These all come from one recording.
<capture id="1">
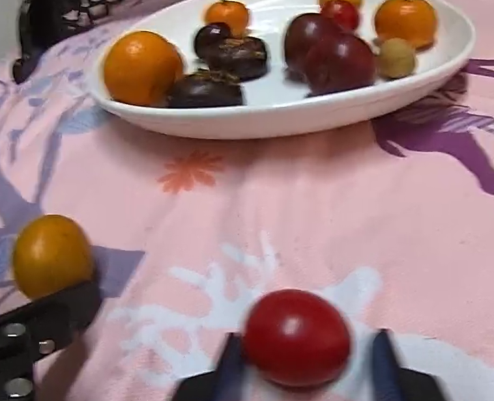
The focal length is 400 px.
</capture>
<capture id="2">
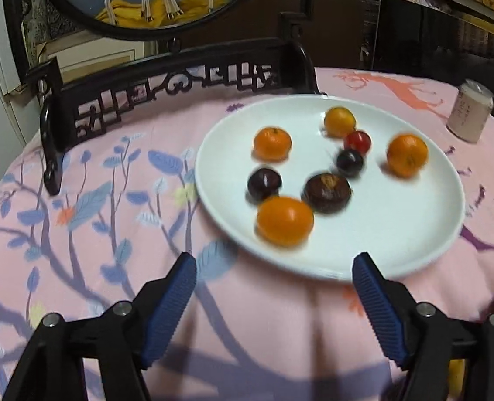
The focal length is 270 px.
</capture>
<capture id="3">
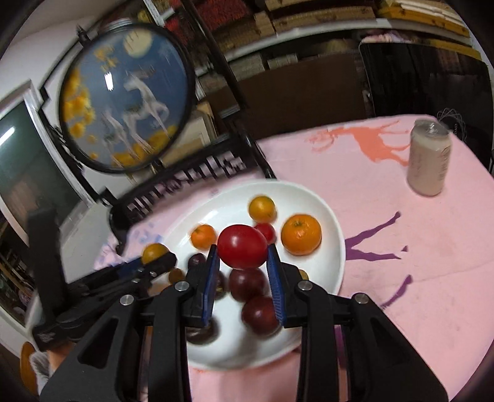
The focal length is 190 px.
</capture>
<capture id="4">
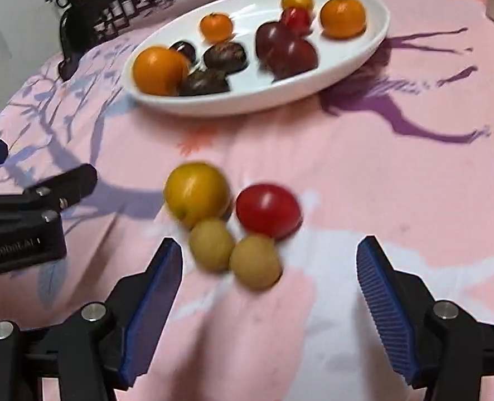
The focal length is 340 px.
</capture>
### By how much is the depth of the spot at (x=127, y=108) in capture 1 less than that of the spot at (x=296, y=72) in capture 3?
22.0 inches

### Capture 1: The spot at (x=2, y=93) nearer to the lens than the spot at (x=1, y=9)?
yes

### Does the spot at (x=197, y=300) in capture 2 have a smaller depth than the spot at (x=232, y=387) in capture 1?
no

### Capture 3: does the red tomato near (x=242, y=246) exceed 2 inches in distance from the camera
yes

